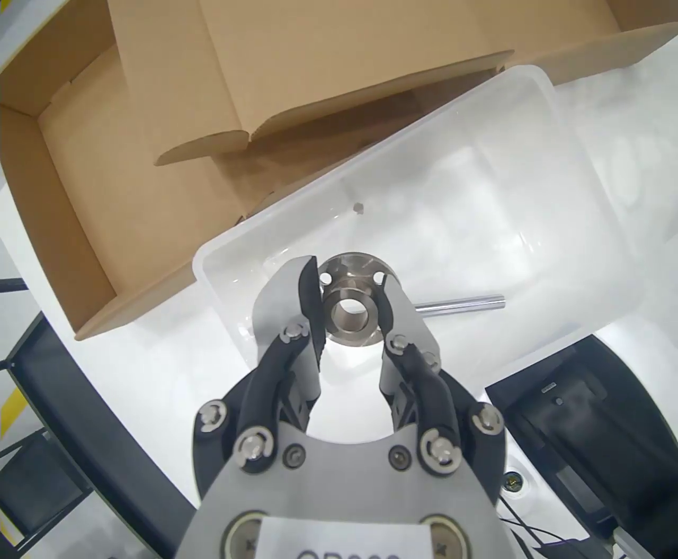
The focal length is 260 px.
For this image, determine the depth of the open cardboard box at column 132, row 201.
29.2 cm.

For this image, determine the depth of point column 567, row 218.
22.1 cm.

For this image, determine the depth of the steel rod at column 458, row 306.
27.3 cm.

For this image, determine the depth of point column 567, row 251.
25.0 cm.

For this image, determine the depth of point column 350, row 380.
29.6 cm.

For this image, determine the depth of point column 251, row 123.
17.7 cm.

